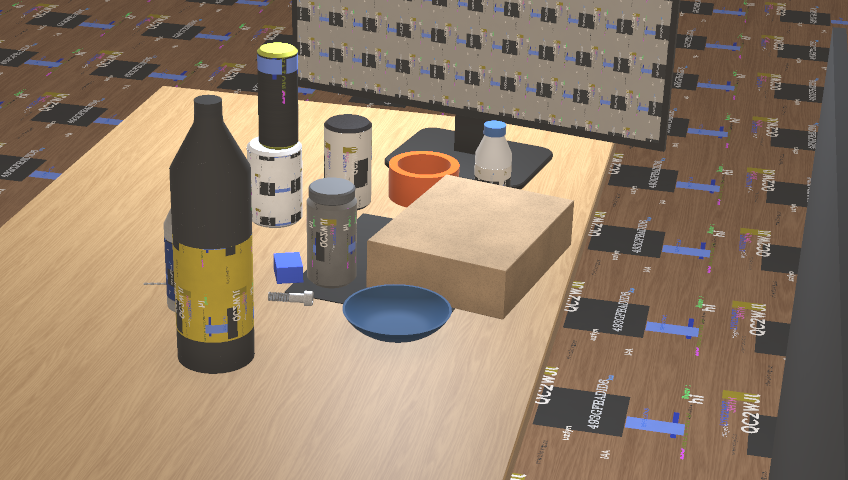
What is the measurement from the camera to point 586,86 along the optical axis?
2.235 m

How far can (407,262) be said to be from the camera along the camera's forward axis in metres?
1.931

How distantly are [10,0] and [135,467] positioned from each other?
13.327 feet

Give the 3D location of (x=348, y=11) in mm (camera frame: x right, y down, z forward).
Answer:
(-112, -340, 2345)

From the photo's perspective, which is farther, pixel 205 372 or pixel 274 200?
pixel 274 200

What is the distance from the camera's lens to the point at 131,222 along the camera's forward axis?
2133 millimetres

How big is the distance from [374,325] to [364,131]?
36.6 cm

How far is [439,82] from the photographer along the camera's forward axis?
2329 mm

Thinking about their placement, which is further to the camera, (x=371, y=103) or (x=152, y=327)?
(x=371, y=103)

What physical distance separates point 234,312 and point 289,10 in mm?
3704

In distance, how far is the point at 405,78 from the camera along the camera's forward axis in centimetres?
234.9

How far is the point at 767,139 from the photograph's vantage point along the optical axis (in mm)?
4365

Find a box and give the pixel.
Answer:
(472, 244)

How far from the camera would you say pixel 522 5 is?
2.228m

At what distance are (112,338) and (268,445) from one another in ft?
0.984

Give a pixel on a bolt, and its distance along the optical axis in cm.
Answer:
[293, 297], 191.9 cm

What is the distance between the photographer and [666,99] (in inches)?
86.38

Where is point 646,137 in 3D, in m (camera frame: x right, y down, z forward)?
(0.315, -0.145, 2.228)

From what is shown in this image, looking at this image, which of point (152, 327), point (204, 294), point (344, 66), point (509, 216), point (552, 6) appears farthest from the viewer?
point (344, 66)
